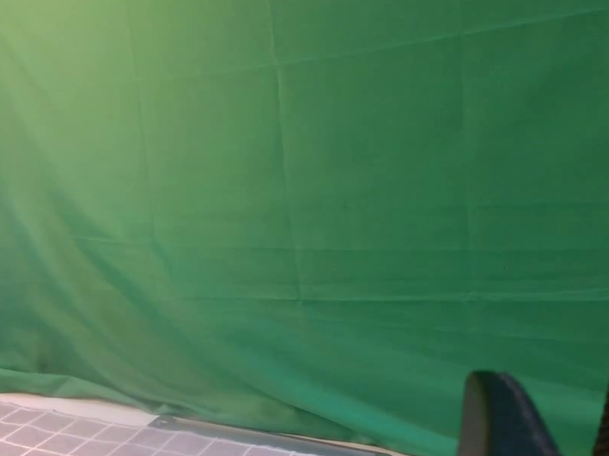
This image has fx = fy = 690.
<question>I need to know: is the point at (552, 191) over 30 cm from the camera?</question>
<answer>Yes.</answer>
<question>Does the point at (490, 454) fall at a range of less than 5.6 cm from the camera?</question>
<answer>No.</answer>
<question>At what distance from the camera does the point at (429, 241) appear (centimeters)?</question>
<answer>69.0 cm.</answer>
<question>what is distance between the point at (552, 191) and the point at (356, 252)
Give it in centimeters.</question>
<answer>20.7 cm.</answer>
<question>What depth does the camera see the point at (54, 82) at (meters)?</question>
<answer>0.880 m.</answer>
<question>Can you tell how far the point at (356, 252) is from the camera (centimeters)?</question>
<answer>72.8 cm.</answer>
